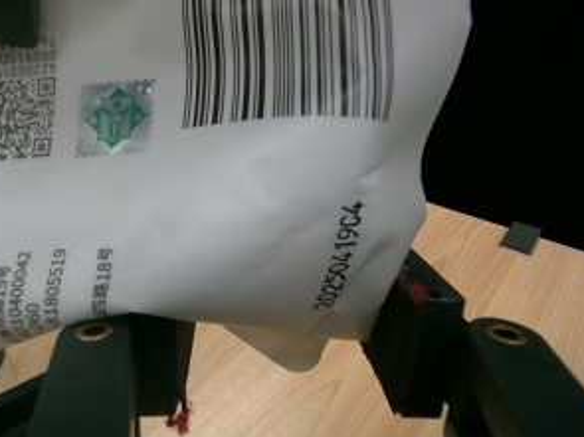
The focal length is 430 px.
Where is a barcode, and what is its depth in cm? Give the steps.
Pixel: (288, 58)
Edges: (187, 64), (392, 64)
Size in the image = 392 - 187 = 205 px
Real size ~ 2.9 cm
Distance = focal length * real size / size in the image = 430 * 2.9 / 205 = 6.1 cm
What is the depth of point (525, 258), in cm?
30.9
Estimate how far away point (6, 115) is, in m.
0.067
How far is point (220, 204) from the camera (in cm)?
6.0
